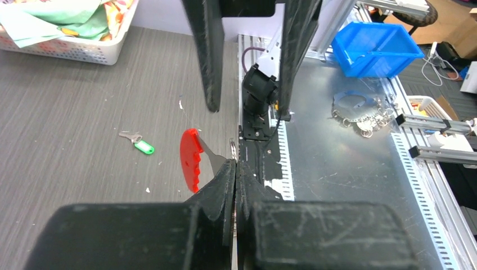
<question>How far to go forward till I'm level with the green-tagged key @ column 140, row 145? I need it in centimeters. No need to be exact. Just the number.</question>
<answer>25</answer>
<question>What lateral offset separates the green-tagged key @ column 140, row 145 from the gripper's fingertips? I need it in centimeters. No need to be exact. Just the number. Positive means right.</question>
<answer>-22</answer>
